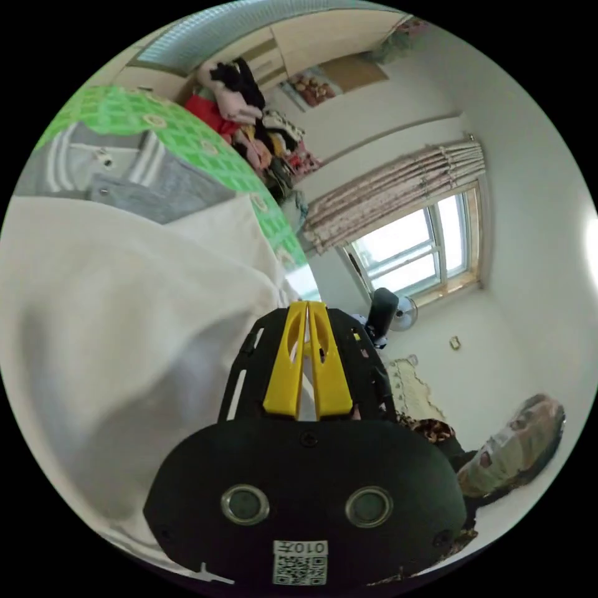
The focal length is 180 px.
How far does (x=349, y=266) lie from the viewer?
2.293m

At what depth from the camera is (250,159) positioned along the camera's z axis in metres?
1.066

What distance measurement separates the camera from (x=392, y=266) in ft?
8.293

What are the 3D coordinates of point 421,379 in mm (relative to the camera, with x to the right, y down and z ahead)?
(1817, 1121, 2135)

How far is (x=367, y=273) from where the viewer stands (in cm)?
272.2

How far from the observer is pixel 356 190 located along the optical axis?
1.506m

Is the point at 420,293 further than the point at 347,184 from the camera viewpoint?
Yes

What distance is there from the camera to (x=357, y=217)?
1.730 m

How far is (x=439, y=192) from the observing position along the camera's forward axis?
1335mm

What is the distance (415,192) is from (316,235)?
3.942ft

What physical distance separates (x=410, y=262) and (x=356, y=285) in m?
0.943

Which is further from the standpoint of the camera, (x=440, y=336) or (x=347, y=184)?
(x=440, y=336)

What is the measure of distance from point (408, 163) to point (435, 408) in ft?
9.685

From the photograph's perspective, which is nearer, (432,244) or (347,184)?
(347,184)

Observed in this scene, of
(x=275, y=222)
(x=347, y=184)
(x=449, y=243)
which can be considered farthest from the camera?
(x=449, y=243)

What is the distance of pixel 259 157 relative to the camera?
1.081 meters

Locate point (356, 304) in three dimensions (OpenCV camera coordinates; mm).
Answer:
(901, -6, 2730)

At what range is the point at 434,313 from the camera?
8.420ft

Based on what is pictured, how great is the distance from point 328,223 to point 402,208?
85.7 centimetres

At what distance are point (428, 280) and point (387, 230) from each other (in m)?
1.297

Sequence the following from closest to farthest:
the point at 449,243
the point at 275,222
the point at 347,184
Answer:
1. the point at 275,222
2. the point at 347,184
3. the point at 449,243

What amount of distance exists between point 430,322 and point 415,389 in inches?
45.94

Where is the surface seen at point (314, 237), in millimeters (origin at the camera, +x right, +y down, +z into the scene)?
(152, -726, 1826)
